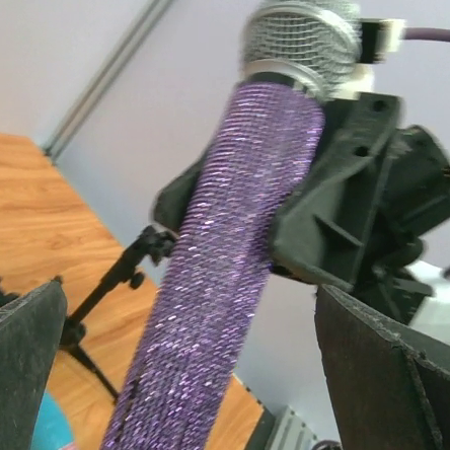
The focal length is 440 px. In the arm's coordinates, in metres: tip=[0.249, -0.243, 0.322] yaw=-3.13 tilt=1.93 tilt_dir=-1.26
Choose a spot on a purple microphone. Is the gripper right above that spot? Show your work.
Purple microphone: at (302, 44)
Spot straight below the gripper: (140, 345)
Offset right in the picture ≈ -0.013 m (as if seen from straight overhead; perspective puts the point's pixel right of the landing spot)
Offset up in the picture ≈ 0.067 m
Picture right, in the arm's axes = (cos(yaw), sin(yaw)) = (cos(-3.13), sin(-3.13)) = (-1.000, -0.012)
Picture up, in the arm's axes = (-sin(yaw), cos(yaw)) = (0.012, -1.000)
Move = offset right × picture right + offset up × picture up = -0.013 × (-1.000, -0.012) + 0.067 × (0.012, -1.000) = (0.014, -0.067) m
Target = tip + move = (0.249, -0.243) + (0.014, -0.067) = (0.263, -0.310) m
Length of the move = √(0.014² + (-0.067)²) = 0.068 m
Lined up (within 0.02 m)? 0.068 ≥ 0.02, so no
